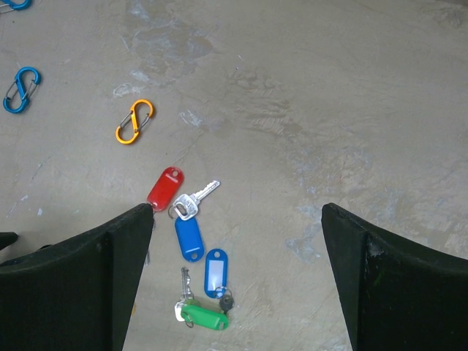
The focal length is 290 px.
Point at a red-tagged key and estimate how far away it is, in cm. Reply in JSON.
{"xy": [168, 184], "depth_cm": 29.1}
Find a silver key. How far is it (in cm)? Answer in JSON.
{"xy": [186, 205], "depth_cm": 29.1}
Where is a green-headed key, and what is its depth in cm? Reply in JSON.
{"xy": [194, 314], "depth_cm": 27.5}
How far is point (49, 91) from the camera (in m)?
0.300
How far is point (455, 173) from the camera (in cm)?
29.9
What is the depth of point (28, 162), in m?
0.294
